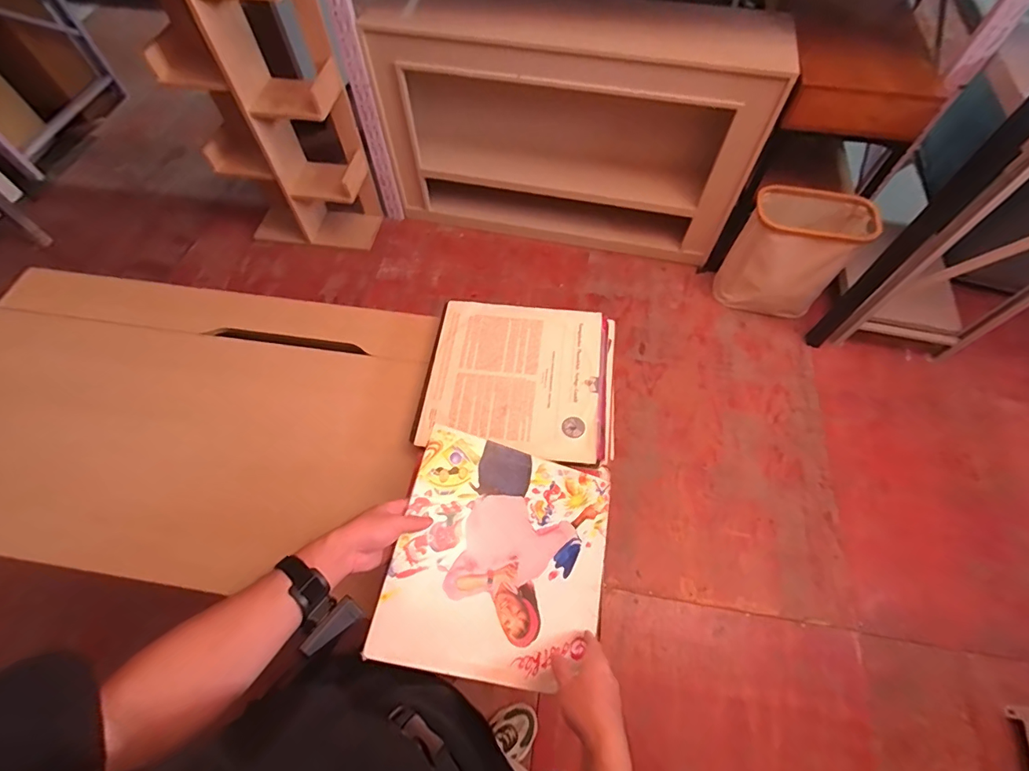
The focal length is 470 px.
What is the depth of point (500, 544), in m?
0.673
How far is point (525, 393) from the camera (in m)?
0.867
